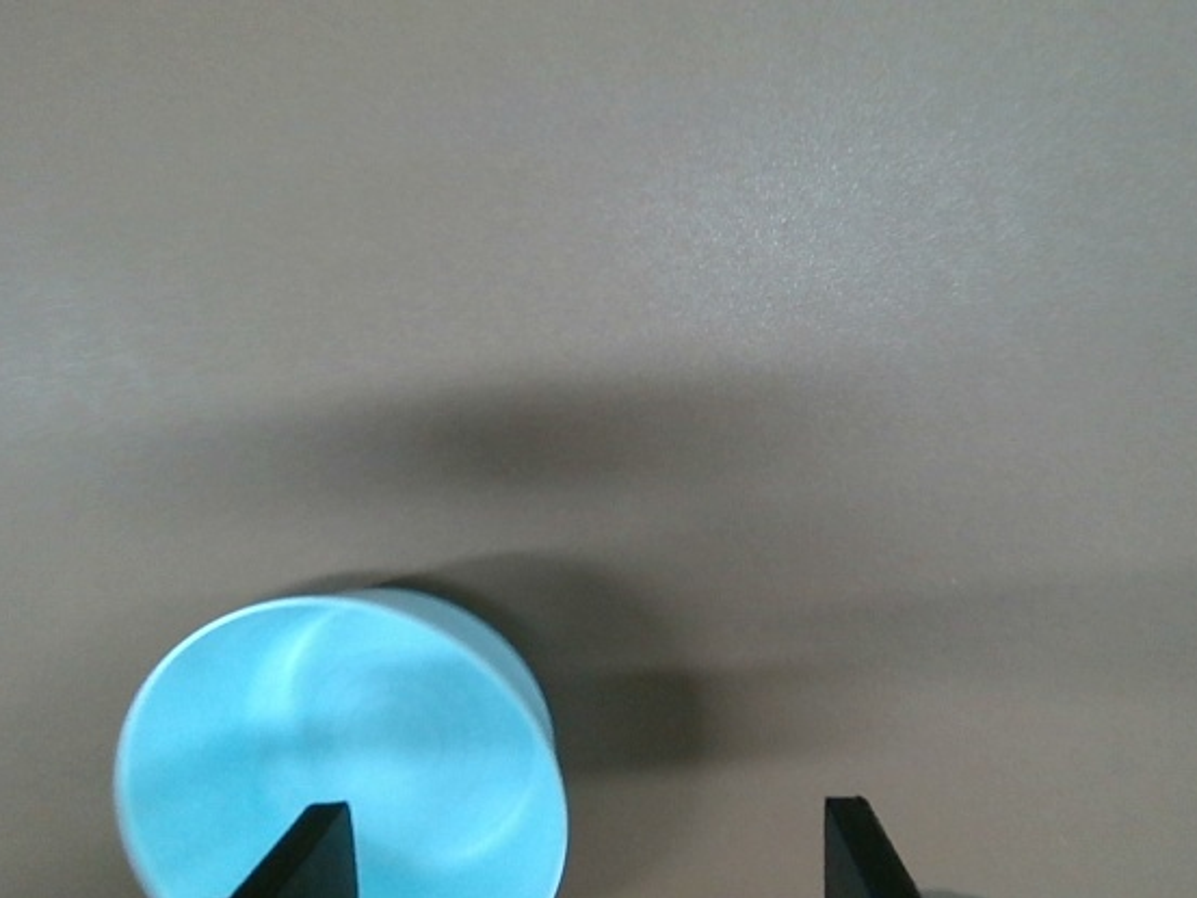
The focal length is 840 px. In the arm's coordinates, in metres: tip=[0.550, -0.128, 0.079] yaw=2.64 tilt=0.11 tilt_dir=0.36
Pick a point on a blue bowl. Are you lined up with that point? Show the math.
Blue bowl: at (384, 702)
Spot straight below the gripper: (630, 656)
Offset right in the image: about -0.078 m
Offset up in the image: about -0.015 m
Image right, in the arm's axes = (cos(yaw), sin(yaw)) = (cos(2.64), sin(2.64)) = (-0.877, 0.481)
Image up, in the arm's axes = (-sin(yaw), cos(yaw)) = (-0.481, -0.877)
Move = offset right * image right + offset up * image up = -0.078 * (-0.877, 0.481) + (-0.015) * (-0.481, -0.877) = (0.076, -0.024) m
Goal = tip + move = (0.550, -0.128) + (0.076, -0.024) = (0.626, -0.152) m
Distance to move = sqrt(0.076^2 + (-0.024)^2) = 0.080 m
Lined up (within 0.02 m)? 0.080 >= 0.02, so no
